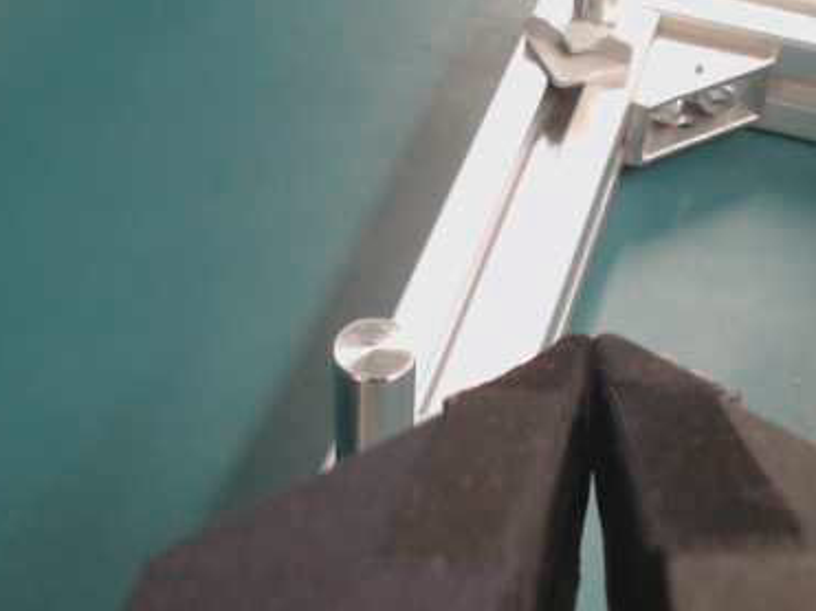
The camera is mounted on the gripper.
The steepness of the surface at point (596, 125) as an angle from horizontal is 5°.
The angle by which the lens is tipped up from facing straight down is 42°.
